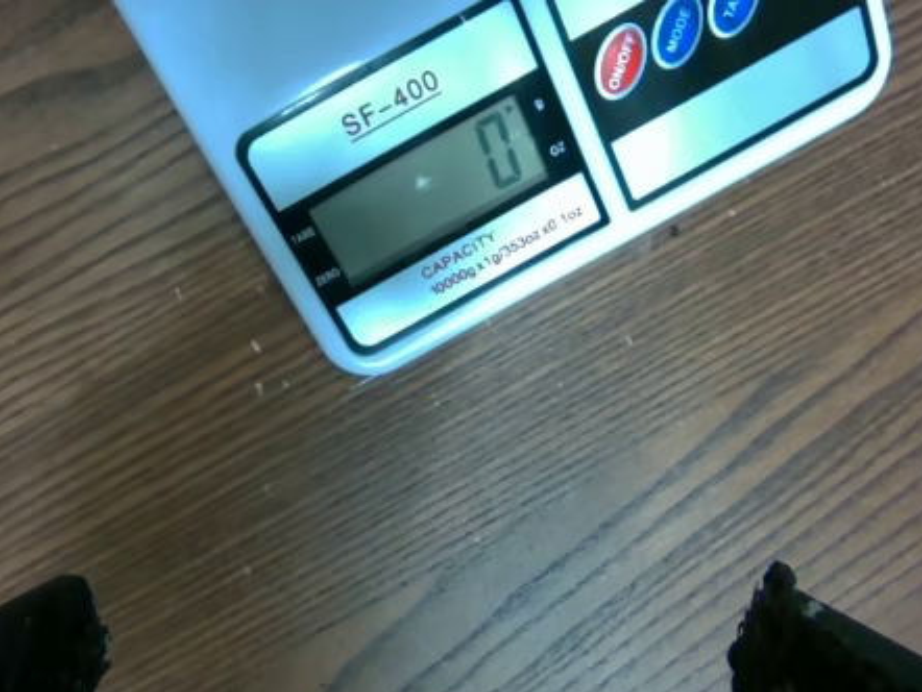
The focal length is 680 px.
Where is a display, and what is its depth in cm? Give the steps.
Location: (420, 199)
Edges: (330, 248), (531, 137)
Size in pixels = √((531 - 330)² + (248 - 137)²) = 230 px
Actual size ≈ 5.1 cm
Depth = focal length × actual size / size in pixels = 680 × 5.1 / 230 = 15.1 cm
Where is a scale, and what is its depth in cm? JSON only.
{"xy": [453, 142], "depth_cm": 14.8}
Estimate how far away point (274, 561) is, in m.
0.186
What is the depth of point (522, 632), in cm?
19.8
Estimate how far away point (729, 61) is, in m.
0.152
